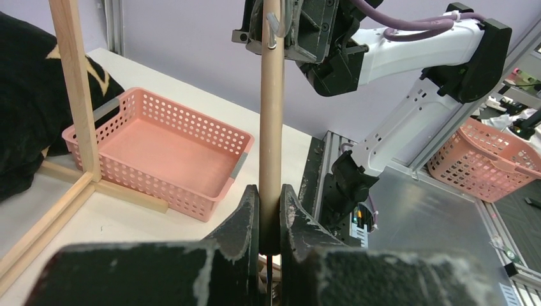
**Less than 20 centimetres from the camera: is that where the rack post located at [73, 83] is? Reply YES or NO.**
NO.

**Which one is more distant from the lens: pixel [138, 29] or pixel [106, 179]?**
I'd go with pixel [138, 29].

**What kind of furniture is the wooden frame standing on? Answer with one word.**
Table

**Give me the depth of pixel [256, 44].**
Pixel [256, 44] sits about 18.0 centimetres away.

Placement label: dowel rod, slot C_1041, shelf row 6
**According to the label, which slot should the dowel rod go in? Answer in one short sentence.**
The dowel rod should go in slot C_1041.

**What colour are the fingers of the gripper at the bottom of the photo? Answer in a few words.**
Black

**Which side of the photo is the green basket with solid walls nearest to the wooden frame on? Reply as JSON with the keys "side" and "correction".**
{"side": "left", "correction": "The basket by the wooden frame is pink, and its walls have holes in them."}

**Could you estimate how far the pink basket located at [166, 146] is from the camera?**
About 61.9 centimetres from the camera.

